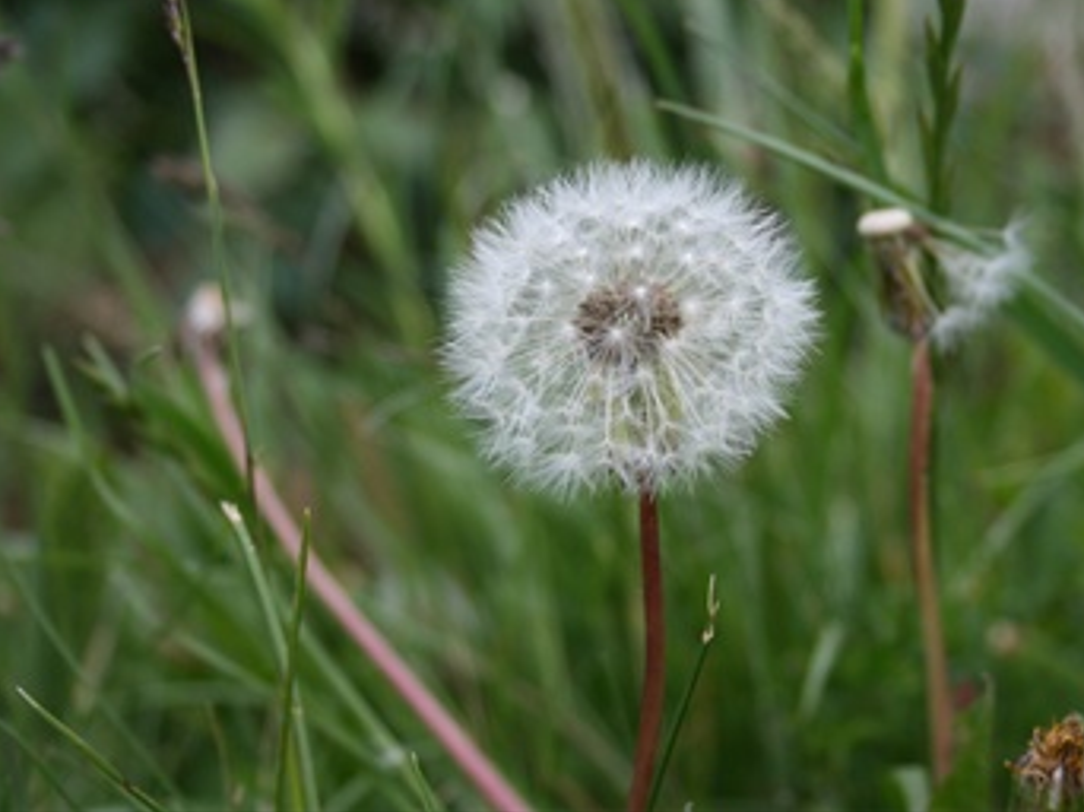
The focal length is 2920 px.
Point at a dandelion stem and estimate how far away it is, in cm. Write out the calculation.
Position in the image: (930, 566)
Opposite edges: (917, 344), (939, 778)
Size in the image = √((939 − 917)² + (778 − 344)²) = 435 px
True size ≈ 5.9 cm
Distance from the camera = focal length × true size ÷ size in the image = 2920 × 5.9 ÷ 435 = 39.6 cm
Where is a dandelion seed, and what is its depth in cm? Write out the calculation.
Position in the image: (629, 328)
Opposite edges: (454, 385), (797, 271)
Size in the image = √((797 − 454)² + (385 − 271)²) = 361 px
True size ≈ 4.3 cm
Distance from the camera = focal length × true size ÷ size in the image = 2920 × 4.3 ÷ 361 = 34.8 cm
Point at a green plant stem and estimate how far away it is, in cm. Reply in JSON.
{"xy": [213, 236], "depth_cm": 36.3}
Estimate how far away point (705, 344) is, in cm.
34.8
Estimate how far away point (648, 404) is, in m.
0.34
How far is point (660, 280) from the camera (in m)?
0.35
